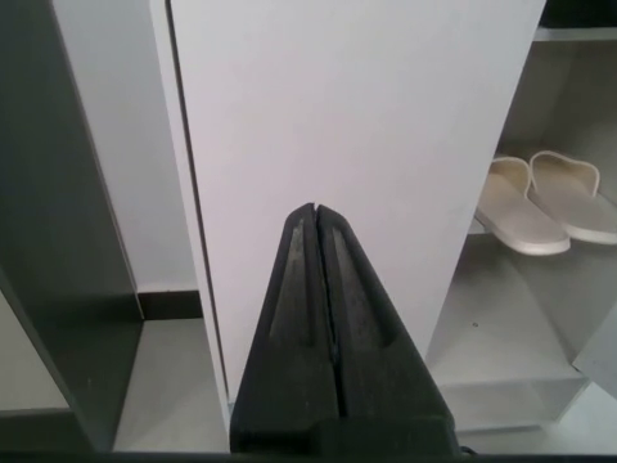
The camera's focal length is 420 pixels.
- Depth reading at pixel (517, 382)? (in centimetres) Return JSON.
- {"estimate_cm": 58.3}
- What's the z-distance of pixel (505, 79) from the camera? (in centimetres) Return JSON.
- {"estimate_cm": 31.6}
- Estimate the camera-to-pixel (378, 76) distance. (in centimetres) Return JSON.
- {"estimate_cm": 30.4}
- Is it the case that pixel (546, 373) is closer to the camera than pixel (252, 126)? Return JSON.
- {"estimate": false}
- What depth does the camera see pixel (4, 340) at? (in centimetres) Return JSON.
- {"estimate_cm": 42.1}
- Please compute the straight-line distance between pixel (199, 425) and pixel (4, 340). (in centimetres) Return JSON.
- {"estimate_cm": 32.5}
